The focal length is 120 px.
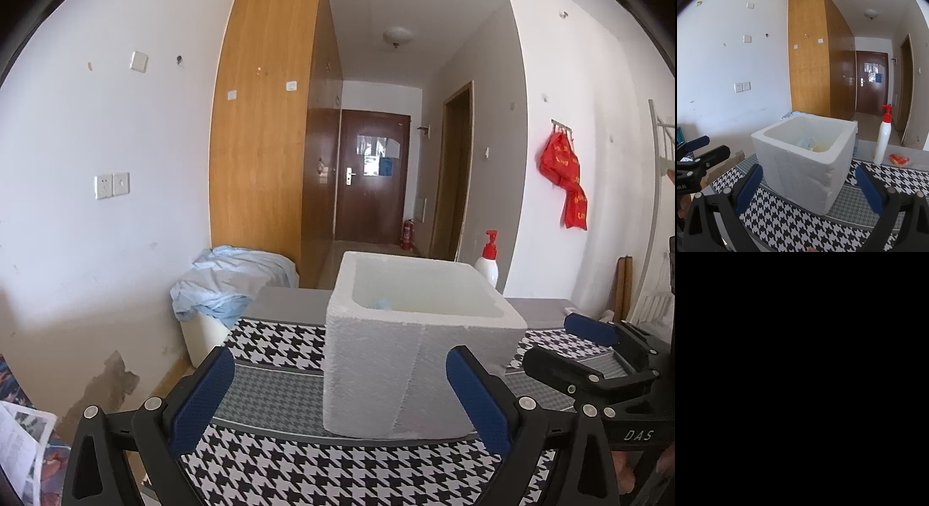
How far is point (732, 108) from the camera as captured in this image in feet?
3.231

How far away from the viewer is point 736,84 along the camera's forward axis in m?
0.965

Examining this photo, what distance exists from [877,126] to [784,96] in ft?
7.406

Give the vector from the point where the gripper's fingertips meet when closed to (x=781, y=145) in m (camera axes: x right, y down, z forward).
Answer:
(-0.043, -0.011, 0.063)

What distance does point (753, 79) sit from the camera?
3.644ft

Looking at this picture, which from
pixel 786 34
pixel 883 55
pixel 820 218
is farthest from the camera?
pixel 883 55

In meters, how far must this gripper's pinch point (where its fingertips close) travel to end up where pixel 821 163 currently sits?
0.026

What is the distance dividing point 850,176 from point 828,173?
0.209m

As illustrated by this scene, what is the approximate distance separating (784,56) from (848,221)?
1.726 meters

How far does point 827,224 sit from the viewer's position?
18.1 centimetres

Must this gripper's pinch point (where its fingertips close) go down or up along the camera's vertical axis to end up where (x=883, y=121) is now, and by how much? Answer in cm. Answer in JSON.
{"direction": "up", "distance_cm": 6.1}

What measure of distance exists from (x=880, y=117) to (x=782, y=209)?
373.5cm

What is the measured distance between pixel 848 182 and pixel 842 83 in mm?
1852

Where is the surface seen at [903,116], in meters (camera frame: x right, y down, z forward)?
(2.233, -0.256, 1.951)

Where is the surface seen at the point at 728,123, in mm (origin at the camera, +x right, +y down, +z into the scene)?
(-706, -33, 963)

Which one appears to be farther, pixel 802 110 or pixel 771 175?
pixel 802 110

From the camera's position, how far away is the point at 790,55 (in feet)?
4.780

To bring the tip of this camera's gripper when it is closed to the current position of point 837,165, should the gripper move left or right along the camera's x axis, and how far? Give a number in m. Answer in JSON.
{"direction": "right", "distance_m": 0.044}

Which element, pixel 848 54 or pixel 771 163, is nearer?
pixel 771 163

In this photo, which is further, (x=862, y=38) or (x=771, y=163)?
(x=862, y=38)

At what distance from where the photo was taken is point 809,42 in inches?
49.32

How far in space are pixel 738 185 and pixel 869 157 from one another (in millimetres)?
434

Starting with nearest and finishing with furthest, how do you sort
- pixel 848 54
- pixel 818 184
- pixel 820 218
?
pixel 818 184, pixel 820 218, pixel 848 54

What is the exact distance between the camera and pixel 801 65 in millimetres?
1437

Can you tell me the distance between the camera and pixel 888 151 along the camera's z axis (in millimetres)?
390

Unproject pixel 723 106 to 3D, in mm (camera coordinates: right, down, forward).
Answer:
(-720, -187, 896)

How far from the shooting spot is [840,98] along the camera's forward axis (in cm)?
181.9
